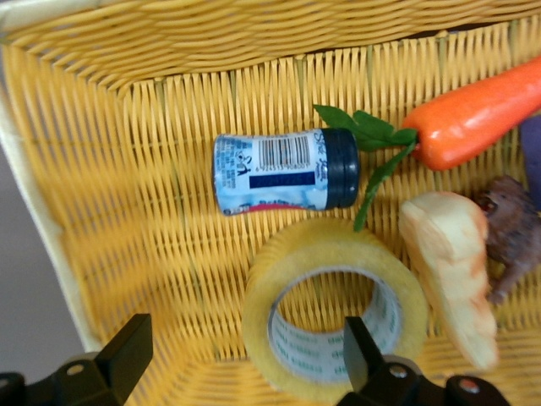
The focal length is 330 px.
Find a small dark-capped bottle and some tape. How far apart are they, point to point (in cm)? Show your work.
Small dark-capped bottle: at (282, 174), depth ~ 17.5 cm
Tape: at (338, 245), depth ~ 18.4 cm
Offset across the image ~ 5.0 cm
Depth offset = 18.4 - 17.5 = 0.9 cm
Straight-line distance = sqrt(offset across the image**2 + depth offset**2) = sqrt(5.0**2 + 0.9**2) = 5.1 cm
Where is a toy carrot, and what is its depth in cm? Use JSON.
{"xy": [472, 118], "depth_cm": 18.1}
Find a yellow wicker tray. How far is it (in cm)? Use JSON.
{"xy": [127, 169], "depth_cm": 21.5}
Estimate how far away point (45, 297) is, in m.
0.25
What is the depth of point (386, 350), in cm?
20.5
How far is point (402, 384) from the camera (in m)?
0.10
